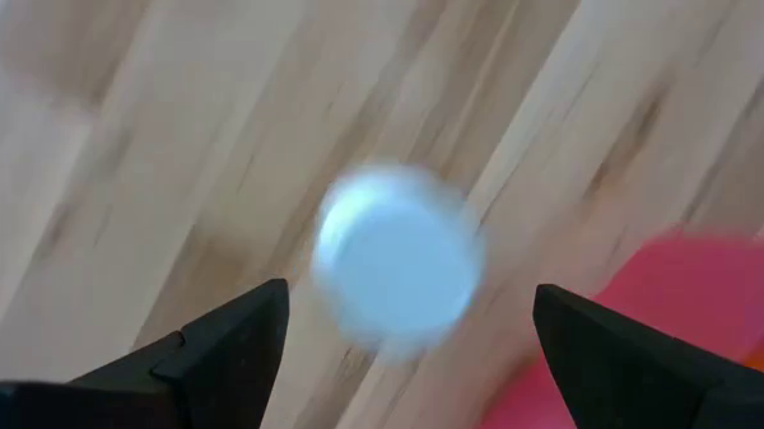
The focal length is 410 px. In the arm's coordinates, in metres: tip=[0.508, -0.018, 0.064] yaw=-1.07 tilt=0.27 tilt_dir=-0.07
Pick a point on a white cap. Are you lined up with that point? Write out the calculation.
White cap: pixel (397, 269)
Going straight down, the gripper lands at: (419, 305)
Gap right in the image ≈ -0.008 m
Gap up in the image ≈ 0.013 m
Image right, in the arm's axes = (cos(yaw), sin(yaw)) = (cos(-1.07), sin(-1.07)) = (0.480, -0.877)
Image up, in the arm's axes = (-sin(yaw), cos(yaw)) = (0.877, 0.480)
Move = gap right * image right + gap up * image up = -0.008 * (0.480, -0.877) + 0.013 * (0.877, 0.480) = (0.008, 0.013) m
Goal = tip + move = (0.508, -0.018) + (0.008, 0.013) = (0.516, -0.005) m
Distance to move = sqrt(0.008^2 + 0.013^2) = 0.015 m
Lined up (within 0.02 m)? 0.015 < 0.02, so yes
